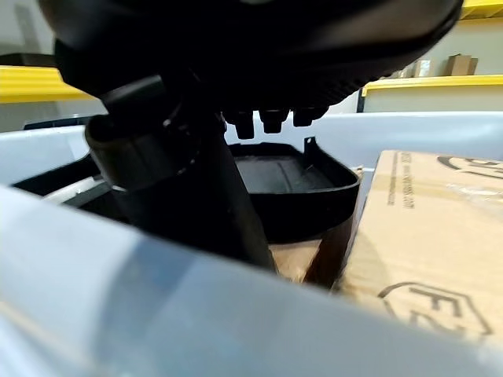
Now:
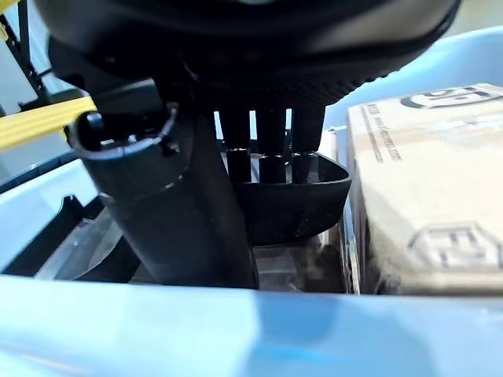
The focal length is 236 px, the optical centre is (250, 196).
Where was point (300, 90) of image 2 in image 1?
on the gripper
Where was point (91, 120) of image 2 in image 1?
moved
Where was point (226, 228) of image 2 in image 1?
moved
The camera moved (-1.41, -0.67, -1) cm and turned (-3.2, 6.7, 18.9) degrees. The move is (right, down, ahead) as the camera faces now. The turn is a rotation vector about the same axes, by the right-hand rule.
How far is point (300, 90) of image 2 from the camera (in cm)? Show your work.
Same point in image 1: it moves with the camera, so can't triangulate
Estimated depth ≈ 6.1 cm
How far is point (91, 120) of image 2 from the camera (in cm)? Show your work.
Same point in image 1: it moved, so can't triangulate
Estimated depth ≈ 5.8 cm
